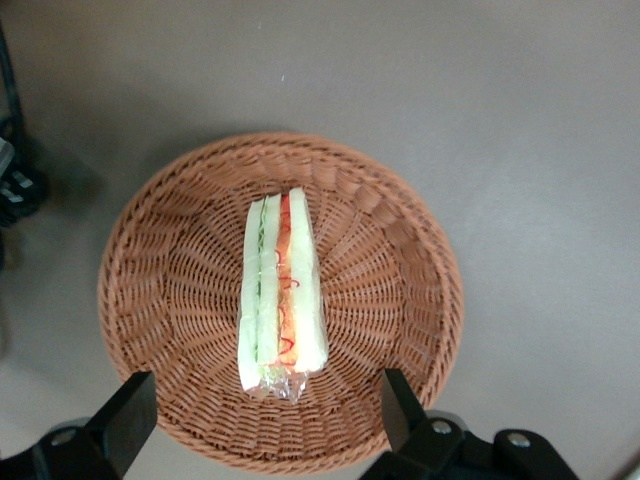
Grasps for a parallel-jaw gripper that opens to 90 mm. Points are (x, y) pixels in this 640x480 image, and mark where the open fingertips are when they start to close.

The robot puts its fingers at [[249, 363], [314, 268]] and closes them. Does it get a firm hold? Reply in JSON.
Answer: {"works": false, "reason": "slips"}

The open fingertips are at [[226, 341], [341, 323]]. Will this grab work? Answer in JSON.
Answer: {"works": true}

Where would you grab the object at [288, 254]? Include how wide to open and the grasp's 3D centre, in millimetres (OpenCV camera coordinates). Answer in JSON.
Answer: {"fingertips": [[221, 326], [341, 309]], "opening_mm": 84, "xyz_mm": [-29, 50, 266]}

